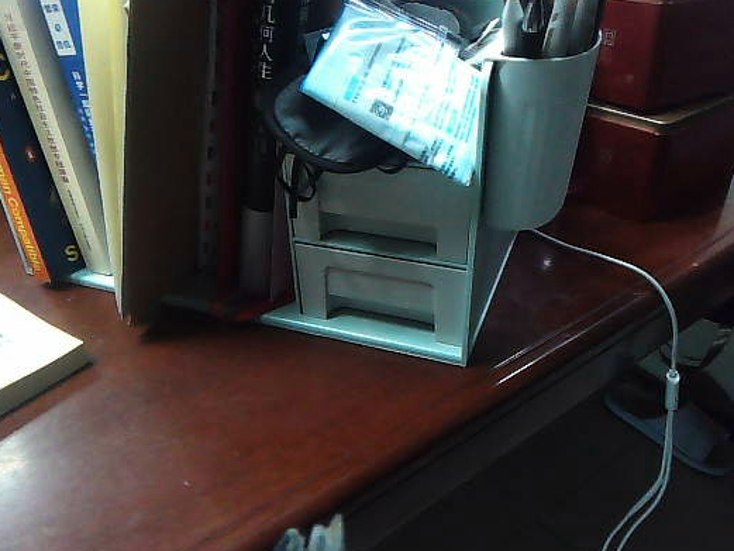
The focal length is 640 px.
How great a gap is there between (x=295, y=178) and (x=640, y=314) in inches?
10.78

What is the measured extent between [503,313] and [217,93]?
24.4 centimetres

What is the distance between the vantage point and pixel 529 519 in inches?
48.64

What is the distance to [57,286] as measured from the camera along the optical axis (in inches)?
19.94

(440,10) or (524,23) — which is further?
(440,10)

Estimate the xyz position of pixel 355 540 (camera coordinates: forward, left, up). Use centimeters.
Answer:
(35.0, 0.6, -14.6)

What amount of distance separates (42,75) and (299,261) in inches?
8.17

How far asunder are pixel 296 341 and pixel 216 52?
0.189 meters

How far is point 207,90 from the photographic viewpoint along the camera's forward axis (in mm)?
399

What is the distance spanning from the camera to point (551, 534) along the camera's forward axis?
3.948ft

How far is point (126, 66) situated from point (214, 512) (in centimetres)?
23.3

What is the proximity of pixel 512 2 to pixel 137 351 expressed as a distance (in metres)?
0.314

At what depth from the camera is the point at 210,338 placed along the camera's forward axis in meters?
0.444

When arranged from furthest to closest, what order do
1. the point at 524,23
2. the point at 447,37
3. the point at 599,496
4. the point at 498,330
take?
the point at 599,496 > the point at 498,330 > the point at 447,37 > the point at 524,23

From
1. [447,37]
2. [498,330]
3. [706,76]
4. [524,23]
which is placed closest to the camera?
[524,23]

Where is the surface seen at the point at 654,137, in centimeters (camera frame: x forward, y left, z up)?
(53.3, -23.5, 11.3)

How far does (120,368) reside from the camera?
0.419 metres

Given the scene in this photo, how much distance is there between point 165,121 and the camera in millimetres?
382

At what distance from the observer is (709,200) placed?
23.91 inches

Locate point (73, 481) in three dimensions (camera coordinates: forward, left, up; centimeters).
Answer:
(33.9, 15.7, -11.0)

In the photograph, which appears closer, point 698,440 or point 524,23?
point 524,23

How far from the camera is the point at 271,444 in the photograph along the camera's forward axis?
0.358 meters
